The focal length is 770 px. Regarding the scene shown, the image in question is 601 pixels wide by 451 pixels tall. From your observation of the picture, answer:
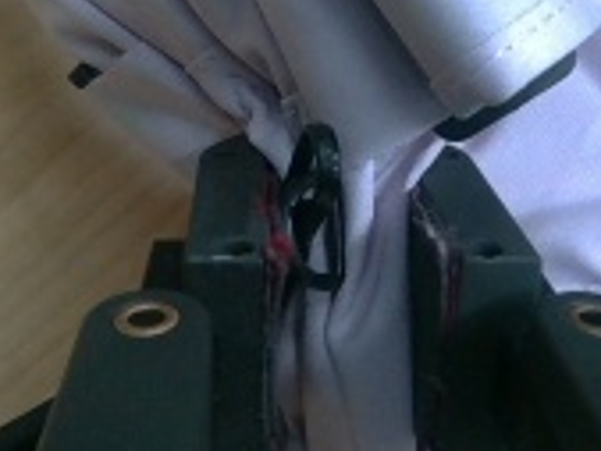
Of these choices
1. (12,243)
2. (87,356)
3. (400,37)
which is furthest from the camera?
(12,243)

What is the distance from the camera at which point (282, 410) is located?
9.4 centimetres

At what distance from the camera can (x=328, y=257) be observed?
3.63 inches

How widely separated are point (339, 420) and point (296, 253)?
20mm

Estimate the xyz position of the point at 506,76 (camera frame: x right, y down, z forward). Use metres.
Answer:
(0.021, -0.015, 0.080)

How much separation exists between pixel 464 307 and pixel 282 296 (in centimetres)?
2.1

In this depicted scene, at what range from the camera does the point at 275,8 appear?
0.294ft

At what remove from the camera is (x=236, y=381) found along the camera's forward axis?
0.271ft

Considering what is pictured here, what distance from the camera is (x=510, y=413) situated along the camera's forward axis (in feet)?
0.269

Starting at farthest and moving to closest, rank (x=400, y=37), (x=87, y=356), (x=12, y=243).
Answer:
(x=12, y=243) → (x=400, y=37) → (x=87, y=356)

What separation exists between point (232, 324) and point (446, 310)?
2.2cm

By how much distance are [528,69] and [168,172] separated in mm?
123

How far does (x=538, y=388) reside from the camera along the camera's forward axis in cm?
7.4

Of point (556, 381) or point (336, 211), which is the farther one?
point (336, 211)

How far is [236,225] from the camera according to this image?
8.4 cm

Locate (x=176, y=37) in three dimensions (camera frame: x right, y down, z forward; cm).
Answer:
(-1.7, -2.5, 10.1)

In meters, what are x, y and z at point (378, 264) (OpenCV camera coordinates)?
(0.009, 0.005, 0.093)

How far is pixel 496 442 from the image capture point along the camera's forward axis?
0.283 ft

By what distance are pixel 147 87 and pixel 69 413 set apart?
6.1 centimetres

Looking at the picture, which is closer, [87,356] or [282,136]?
[87,356]

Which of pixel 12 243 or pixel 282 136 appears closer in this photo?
pixel 282 136

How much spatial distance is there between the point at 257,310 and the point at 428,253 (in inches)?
0.79

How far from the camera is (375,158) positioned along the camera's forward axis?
0.297 feet
